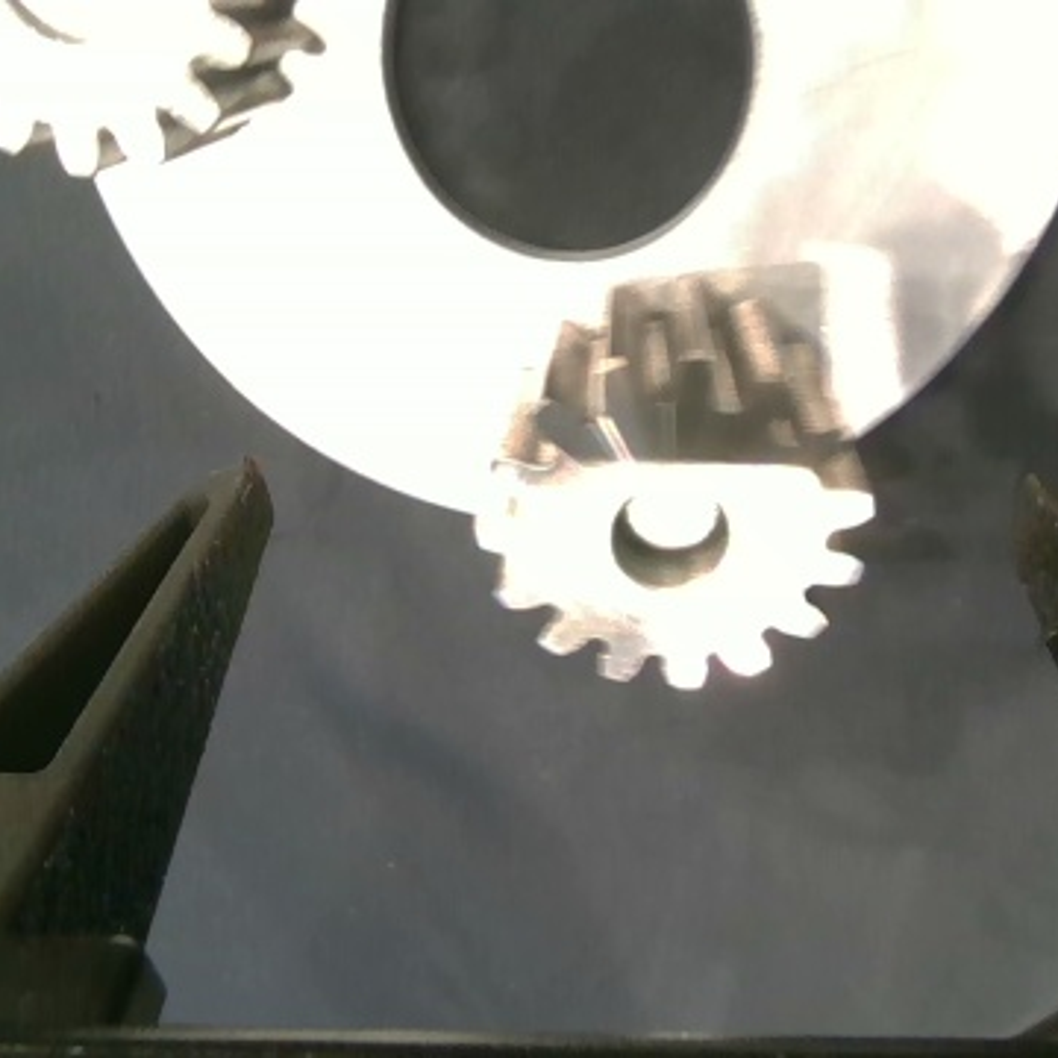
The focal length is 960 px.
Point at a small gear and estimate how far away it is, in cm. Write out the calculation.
Pixel: (683, 483)
Edges: (478, 531), (850, 442)
Apparent size = sqrt((850 - 478)^2 + (531 - 442)^2) = 382 px
True size ≈ 4.7 cm
Distance from the camera = focal length * true size / apparent size = 960 * 4.7 / 382 = 11.8 cm
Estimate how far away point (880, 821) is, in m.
0.205
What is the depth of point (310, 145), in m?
0.136
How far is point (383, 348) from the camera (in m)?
0.150
